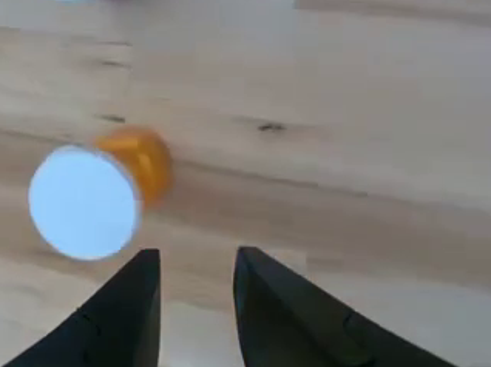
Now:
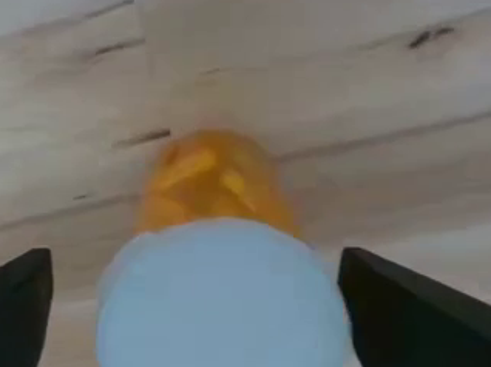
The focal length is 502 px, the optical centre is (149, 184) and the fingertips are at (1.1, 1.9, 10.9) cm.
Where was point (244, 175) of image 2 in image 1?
[151, 159]
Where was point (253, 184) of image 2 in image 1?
[154, 167]
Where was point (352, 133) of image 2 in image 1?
[215, 162]
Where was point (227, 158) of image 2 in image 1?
[145, 146]
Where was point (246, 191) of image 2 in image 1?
[149, 169]
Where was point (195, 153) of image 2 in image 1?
[131, 136]
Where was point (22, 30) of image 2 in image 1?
[71, 35]
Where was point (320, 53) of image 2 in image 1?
[214, 112]
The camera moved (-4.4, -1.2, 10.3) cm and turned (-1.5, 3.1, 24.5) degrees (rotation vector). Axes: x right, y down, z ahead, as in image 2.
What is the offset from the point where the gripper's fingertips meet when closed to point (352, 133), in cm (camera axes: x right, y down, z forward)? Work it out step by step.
Same point in image 1: (215, 162)
Lens distortion: small
Corrected for the turn = (215, 162) rotated by (1.5, -3.1, -24.5) degrees = (171, 130)
Shift in x = 171 - 352 = -181 px
Pixels from centre = 171 - 149 = 22 px
Depth = (focal length * move right - pixels from centre * move ahead) / shift = (502 * (-4.4) - 22 * 10.3) / (-181) = (-2208.8 - 226.6) / (-181) = -2435.4 / (-181) = 13.5 cm
Right of the camera = (x - centre x) * depth / focal length = (352 - 149) * 13.5 / 502 = 5.5 cm
Down from the camera = (y - centre y) * depth / focal length = (133 - 184) * 13.5 / 502 = -1.4 cm
Offset = (right, down, depth) - fingertips = (5.5, -1.4, 13.5) - (1.1, 1.9, 10.9) = (4.4, -3.3, 2.6) cm
If I closed now, would that point be between the fingertips? no
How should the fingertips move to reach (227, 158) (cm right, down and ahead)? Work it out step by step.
Same point in image 1: (145, 146)
Lens distortion: small
Corrected for the turn = (145, 146) rotated by (1.5, -3.1, -24.5) degrees = (100, 144)
Shift in x = 100 - 227 = -127 px
Pixels from centre = 100 - 149 = -49 px
Depth = (focal length * move right - pixels from centre * move ahead) / shift = (502 * (-4.4) - (-49) * 10.3) / (-127) = (-2208.8 - (-504.7)) / (-127) = -1704.1 / (-127) = 13.4 cm
Right of the camera = (x - centre x) * depth / focal length = (227 - 149) * 13.4 / 502 = 2.1 cm
Down from the camera = (y - centre y) * depth / focal length = (158 - 184) * 13.4 / 502 = -0.7 cm
Offset = (right, down, depth) - fingertips = (2.1, -0.7, 13.4) - (1.1, 1.9, 10.9) = (1.0, -2.6, 2.5) cm
If I closed now, would that point be between the fingertips? no
